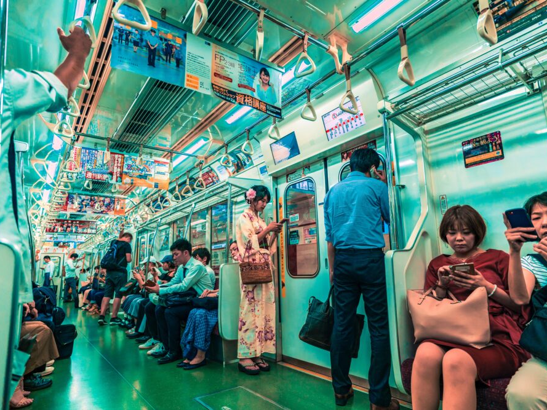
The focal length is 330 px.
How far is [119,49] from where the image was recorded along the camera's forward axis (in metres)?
2.72

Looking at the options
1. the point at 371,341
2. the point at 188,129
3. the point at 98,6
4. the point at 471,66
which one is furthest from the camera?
the point at 188,129

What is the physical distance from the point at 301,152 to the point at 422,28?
1.81m

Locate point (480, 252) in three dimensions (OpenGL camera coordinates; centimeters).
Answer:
(146, -33, -236)

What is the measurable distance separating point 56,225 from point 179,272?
11453 millimetres

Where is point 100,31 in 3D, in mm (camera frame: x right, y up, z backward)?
(-1862, 1868, -3557)

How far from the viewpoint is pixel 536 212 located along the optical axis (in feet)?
6.27

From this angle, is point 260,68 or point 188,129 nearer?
point 260,68

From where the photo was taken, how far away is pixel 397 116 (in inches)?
110

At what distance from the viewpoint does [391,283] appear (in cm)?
242

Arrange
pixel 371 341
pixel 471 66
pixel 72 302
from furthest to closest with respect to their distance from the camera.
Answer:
pixel 72 302
pixel 371 341
pixel 471 66

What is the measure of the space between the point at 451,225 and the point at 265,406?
2070mm

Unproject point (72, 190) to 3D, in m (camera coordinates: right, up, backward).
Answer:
(-5.94, 0.42, -9.73)

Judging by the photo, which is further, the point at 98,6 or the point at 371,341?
the point at 98,6

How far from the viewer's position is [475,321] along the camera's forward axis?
188 centimetres

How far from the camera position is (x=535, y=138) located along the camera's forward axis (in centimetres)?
249

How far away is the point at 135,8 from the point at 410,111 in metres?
2.55

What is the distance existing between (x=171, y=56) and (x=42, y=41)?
178cm

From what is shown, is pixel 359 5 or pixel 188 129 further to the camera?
pixel 188 129

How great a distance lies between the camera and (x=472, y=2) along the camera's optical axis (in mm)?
2776

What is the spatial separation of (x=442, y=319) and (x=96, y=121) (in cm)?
578

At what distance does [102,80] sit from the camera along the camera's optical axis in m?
4.44

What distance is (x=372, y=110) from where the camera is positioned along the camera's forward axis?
3439mm
